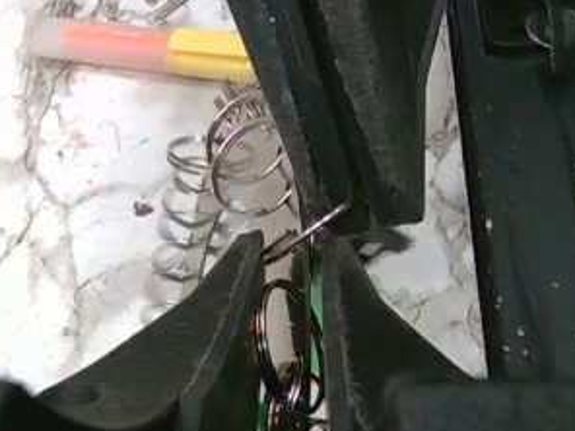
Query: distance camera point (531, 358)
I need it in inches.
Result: Point (531, 358) sits about 11.1 inches away.
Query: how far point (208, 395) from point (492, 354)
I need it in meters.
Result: Somewhere around 0.225 meters.
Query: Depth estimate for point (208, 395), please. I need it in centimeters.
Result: About 8.0 centimeters.
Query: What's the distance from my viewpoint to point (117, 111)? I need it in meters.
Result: That's 0.365 meters.
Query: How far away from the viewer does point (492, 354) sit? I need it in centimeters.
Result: 28.6 centimeters, roughly.
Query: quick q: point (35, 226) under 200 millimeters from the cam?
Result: nope
